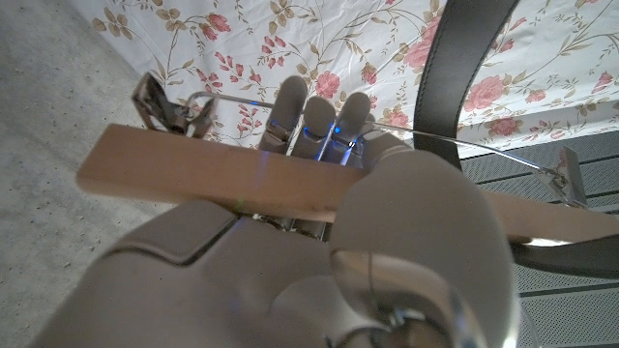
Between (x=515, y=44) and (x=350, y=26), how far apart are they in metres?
0.34

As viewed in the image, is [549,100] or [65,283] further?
[549,100]

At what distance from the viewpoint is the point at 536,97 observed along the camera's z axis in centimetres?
51.4

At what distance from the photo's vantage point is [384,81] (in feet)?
1.65

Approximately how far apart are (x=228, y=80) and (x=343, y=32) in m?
0.28

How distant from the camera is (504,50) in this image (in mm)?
449

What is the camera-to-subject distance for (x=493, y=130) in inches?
23.96

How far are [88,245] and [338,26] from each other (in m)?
0.64

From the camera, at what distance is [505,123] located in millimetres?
598

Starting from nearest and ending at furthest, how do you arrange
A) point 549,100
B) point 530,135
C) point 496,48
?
point 496,48 → point 549,100 → point 530,135

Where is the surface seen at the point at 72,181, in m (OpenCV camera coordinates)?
(-0.463, 0.003, 0.423)

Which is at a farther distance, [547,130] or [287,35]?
[547,130]

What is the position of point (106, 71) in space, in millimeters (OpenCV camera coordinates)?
(-490, -247, 527)

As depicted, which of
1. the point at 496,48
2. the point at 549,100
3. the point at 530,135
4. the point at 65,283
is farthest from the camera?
the point at 530,135

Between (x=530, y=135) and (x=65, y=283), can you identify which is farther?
(x=530, y=135)

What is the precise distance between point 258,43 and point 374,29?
0.784 feet

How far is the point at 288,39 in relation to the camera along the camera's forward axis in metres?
0.44

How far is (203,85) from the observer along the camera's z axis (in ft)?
1.71

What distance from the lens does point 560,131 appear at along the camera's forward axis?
0.58m

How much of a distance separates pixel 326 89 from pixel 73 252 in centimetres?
60.3

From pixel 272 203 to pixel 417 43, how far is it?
50.9cm

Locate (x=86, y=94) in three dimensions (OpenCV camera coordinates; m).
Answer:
(-0.487, -0.175, 0.475)

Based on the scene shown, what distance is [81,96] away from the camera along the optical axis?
0.47 metres
